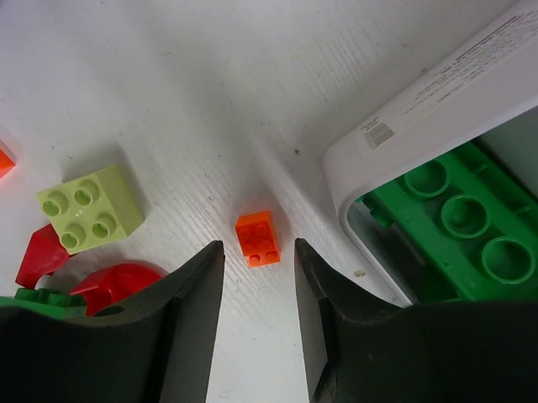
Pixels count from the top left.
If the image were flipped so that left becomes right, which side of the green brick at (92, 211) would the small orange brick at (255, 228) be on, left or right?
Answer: left
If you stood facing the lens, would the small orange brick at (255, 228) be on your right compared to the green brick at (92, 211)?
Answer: no
